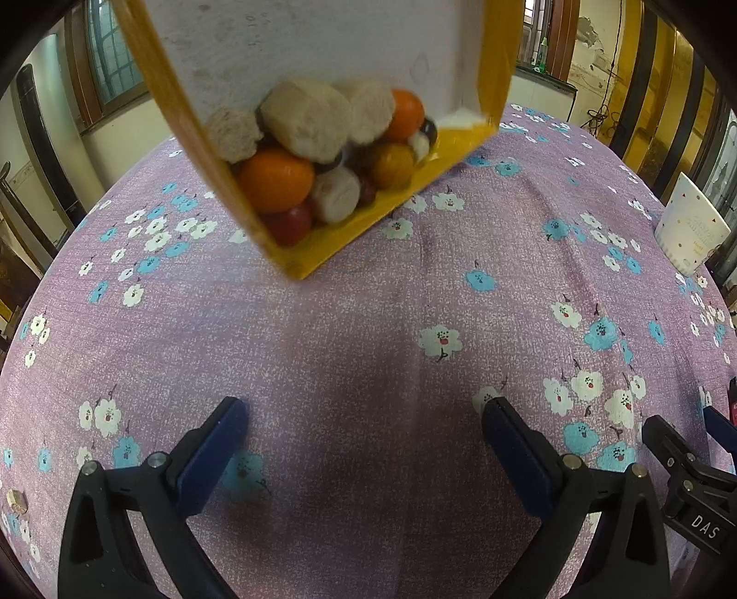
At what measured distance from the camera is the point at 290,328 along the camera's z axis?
13.3 centimetres

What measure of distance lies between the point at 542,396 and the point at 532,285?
2.74 inches

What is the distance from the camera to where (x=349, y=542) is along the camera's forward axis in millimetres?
81

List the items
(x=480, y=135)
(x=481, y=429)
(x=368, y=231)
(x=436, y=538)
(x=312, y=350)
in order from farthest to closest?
(x=480, y=135)
(x=368, y=231)
(x=312, y=350)
(x=481, y=429)
(x=436, y=538)

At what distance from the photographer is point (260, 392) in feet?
0.377

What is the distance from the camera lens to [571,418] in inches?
4.08

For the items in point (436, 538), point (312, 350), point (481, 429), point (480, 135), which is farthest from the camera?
point (480, 135)

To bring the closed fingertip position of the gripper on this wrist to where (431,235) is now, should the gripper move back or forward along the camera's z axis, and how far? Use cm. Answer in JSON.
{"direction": "forward", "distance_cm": 3.8}

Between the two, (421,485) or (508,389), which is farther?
(508,389)

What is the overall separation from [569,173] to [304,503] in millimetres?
411

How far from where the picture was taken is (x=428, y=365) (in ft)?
0.401

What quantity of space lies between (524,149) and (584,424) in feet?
1.108

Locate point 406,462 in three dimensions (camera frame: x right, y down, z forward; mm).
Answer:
(16, 57, 99)

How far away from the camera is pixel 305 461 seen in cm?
9.9

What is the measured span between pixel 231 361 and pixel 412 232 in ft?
0.418

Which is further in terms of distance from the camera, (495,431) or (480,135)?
(480,135)

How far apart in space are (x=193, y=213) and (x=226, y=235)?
0.183 ft

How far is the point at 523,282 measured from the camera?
14.9cm

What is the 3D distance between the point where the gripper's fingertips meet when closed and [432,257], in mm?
85

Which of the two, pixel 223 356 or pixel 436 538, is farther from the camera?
pixel 223 356

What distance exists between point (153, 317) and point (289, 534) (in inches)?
5.50

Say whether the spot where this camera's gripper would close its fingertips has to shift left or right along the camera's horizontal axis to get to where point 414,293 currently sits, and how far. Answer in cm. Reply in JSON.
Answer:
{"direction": "right", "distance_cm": 2.6}

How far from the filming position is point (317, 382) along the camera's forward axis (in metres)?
0.118

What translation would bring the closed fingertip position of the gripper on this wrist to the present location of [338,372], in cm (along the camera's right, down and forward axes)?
(-1.1, -1.1, -1.0)

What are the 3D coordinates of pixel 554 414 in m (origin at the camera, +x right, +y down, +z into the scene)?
(0.090, 0.046, 0.106)

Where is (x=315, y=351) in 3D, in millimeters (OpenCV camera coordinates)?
(-22, 16, 126)

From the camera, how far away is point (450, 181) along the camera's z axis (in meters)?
0.204
